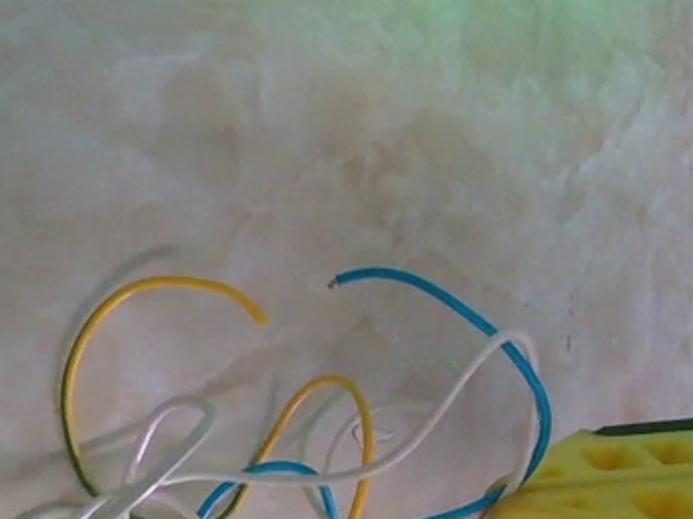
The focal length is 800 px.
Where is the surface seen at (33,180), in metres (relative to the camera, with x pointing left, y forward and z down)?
(0.054, 0.134, -0.014)

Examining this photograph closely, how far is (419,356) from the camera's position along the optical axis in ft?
0.718

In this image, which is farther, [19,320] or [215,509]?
[215,509]

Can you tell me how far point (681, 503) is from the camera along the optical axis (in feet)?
0.469

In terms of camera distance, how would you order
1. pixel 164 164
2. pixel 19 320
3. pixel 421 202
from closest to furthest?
pixel 19 320, pixel 164 164, pixel 421 202

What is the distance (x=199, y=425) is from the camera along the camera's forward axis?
16.0 centimetres

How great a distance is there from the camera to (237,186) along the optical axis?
0.170m

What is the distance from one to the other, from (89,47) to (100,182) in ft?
0.081

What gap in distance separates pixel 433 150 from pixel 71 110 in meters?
0.113

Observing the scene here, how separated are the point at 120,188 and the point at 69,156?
0.012 metres

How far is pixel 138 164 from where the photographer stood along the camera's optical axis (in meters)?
0.151

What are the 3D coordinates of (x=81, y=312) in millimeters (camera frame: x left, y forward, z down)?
(48, 141, 9)

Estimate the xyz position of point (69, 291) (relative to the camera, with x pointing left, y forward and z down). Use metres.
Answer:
(0.050, 0.139, 0.006)

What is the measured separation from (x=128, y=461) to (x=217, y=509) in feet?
0.084

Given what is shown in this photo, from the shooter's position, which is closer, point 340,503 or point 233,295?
point 233,295

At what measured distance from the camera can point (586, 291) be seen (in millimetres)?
300

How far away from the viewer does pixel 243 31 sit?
0.567ft

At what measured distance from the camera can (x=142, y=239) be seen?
0.151m

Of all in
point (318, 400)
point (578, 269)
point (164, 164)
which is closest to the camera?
point (164, 164)

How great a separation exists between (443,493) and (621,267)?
14.2 centimetres

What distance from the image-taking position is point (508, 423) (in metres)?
0.255

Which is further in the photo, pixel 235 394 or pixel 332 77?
pixel 332 77

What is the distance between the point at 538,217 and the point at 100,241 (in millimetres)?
168
